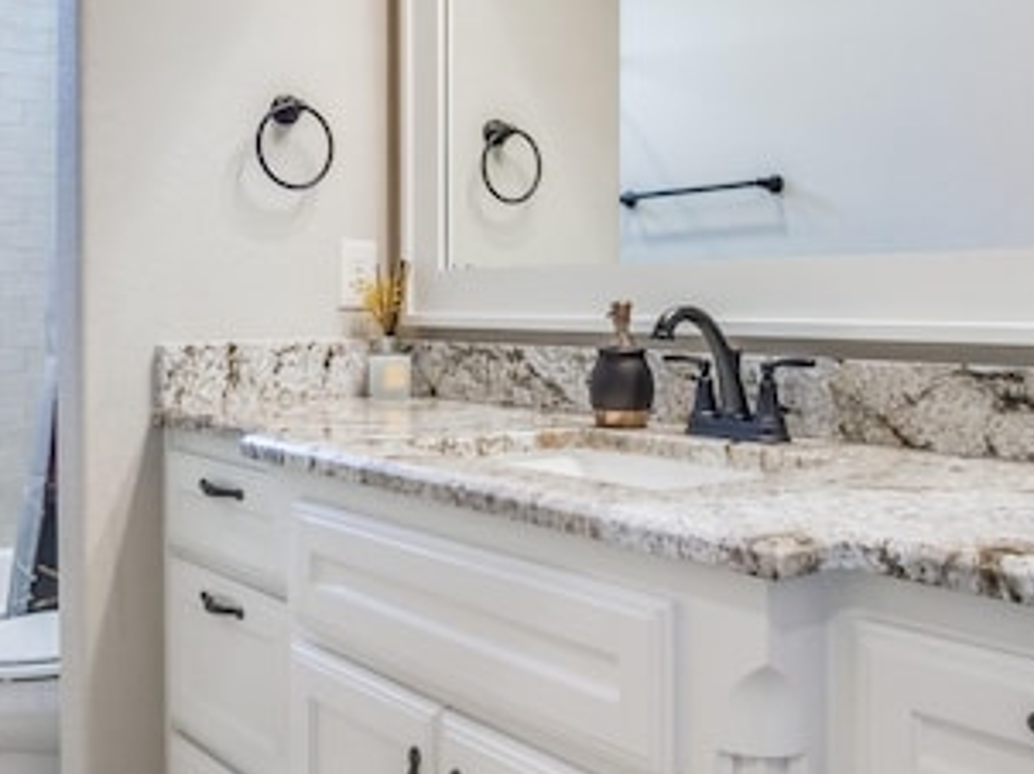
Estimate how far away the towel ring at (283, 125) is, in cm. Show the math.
Opposite edges: (294, 94), (294, 193)
Actual span ≈ 17.4 cm
Span in pixels = 193 - 94 = 99 px
Focal length ≈ 1170 px
Distance from the camera = focal length * actual span / span in pixels = 1170 * 17.4 / 99 = 205.6 cm
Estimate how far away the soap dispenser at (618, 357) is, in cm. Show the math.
Opposite edges: (621, 300), (620, 429)
Actual span ≈ 18.3 cm
Span in pixels = sqrt((621 - 620)^2 + (429 - 300)^2) = 129 px
Distance from the camera = focal length * actual span / span in pixels = 1170 * 18.3 / 129 = 166.0 cm
